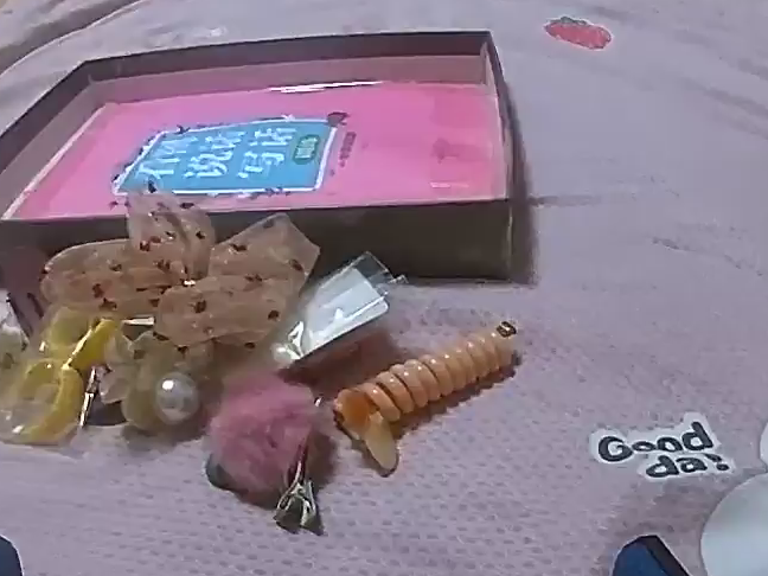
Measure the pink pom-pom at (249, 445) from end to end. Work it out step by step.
True size: about 4.1 cm
Edges: (229, 484), (286, 379)
Size in pixels = sqrt((286 - 229)^2 + (484 - 379)^2) = 119 px
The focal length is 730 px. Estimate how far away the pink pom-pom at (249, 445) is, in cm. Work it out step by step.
Depth = focal length * true size / size in pixels = 730 * 4.1 / 119 = 25.2 cm
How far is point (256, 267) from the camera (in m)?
0.277
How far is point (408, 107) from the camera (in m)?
0.450
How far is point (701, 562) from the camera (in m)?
0.203
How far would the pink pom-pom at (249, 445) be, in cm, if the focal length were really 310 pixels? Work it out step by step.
Depth = focal length * true size / size in pixels = 310 * 4.1 / 119 = 10.7 cm
